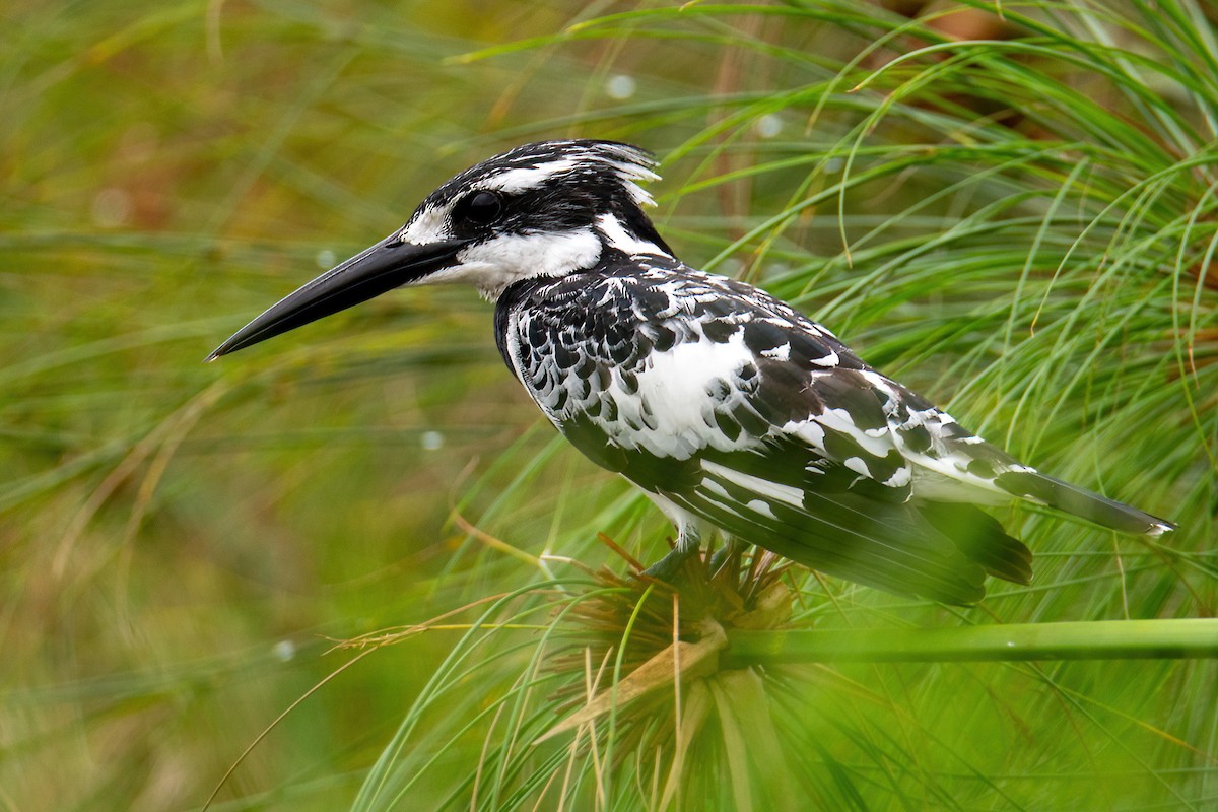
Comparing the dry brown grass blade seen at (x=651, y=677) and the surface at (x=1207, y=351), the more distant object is the surface at (x=1207, y=351).
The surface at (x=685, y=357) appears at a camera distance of 549 mm.
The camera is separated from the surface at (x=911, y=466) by 519 mm.
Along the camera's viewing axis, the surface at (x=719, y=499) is 534 mm out.
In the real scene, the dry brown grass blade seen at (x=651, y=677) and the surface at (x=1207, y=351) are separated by 209 mm, point to point.
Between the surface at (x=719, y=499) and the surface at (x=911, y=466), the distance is 55 mm.
